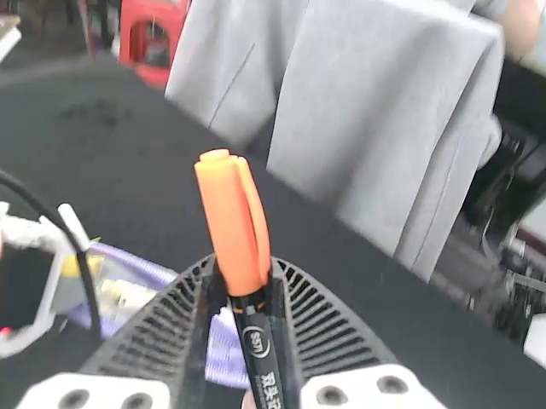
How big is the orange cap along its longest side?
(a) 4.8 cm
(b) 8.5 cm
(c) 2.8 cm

(a) 4.8 cm

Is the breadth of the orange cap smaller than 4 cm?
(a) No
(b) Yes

(b) Yes

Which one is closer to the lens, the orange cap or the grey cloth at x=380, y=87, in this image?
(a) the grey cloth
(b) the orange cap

(b) the orange cap

